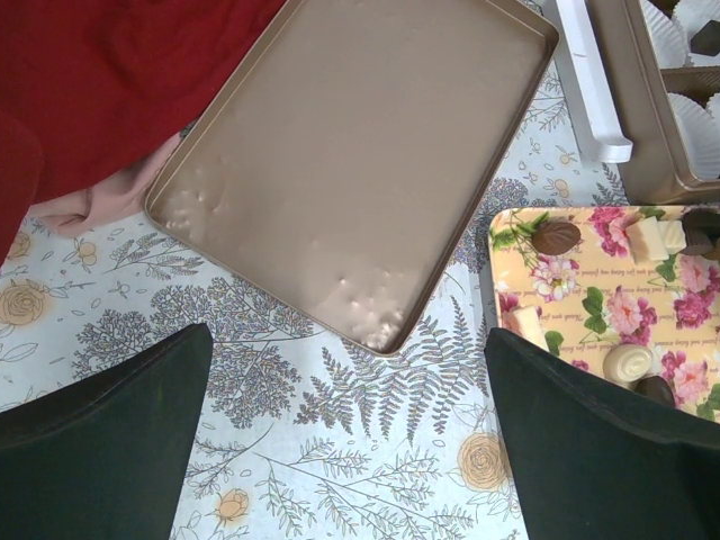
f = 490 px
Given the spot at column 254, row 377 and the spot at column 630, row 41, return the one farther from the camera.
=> spot at column 630, row 41
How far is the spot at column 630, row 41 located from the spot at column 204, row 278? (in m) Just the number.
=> 0.376
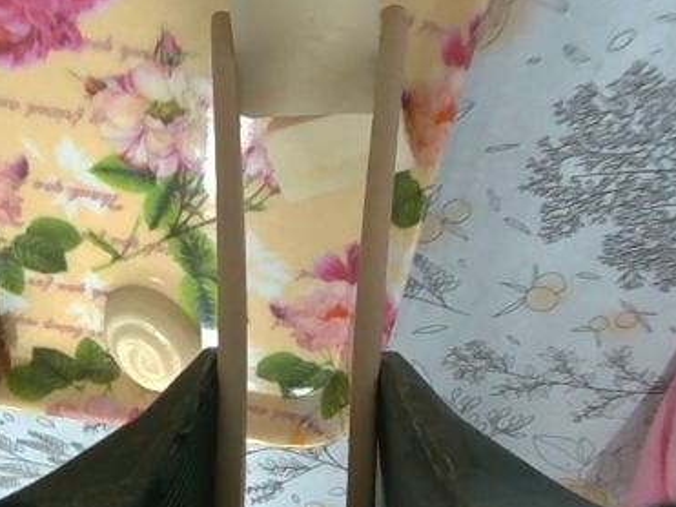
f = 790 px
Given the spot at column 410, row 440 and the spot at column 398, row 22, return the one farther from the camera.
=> spot at column 398, row 22
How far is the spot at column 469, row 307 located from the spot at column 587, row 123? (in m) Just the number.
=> 0.069
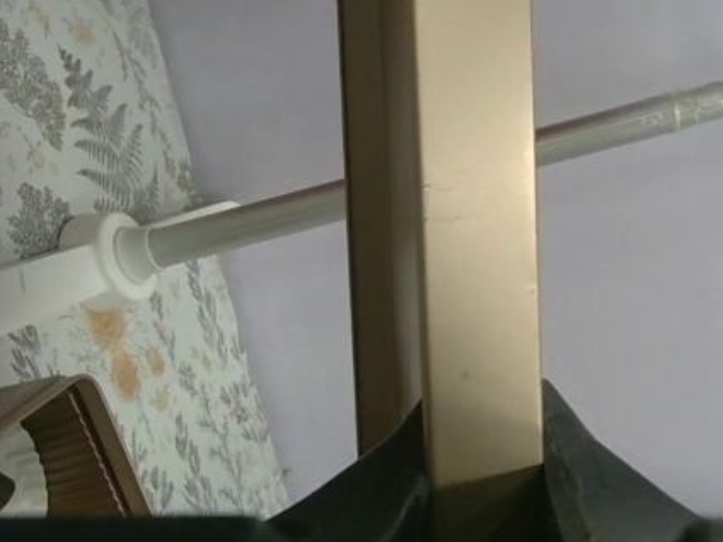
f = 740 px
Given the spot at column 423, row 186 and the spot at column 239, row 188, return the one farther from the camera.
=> spot at column 239, row 188
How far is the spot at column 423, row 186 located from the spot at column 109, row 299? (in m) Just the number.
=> 0.399
